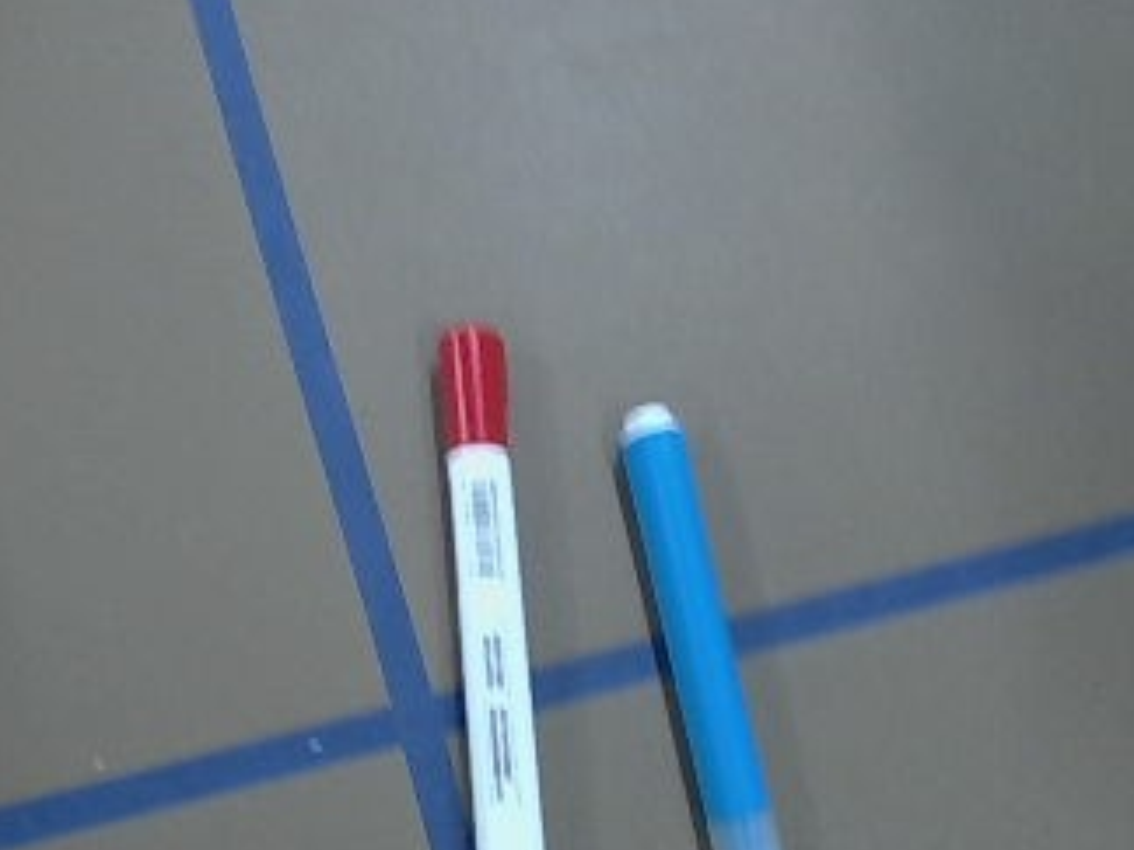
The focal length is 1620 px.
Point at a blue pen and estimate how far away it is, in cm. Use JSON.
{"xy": [652, 442], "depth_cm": 38.8}
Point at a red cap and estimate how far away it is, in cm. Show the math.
Location: (474, 362)
Opposite edges: (470, 326), (475, 441)
Size in the image = √((475 - 470)² + (441 - 326)²) = 115 px
True size ≈ 2.9 cm
Distance = focal length × true size / size in the image = 1620 × 2.9 / 115 = 40.9 cm
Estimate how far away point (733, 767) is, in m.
0.373
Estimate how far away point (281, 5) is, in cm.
42.2
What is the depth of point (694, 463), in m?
0.402
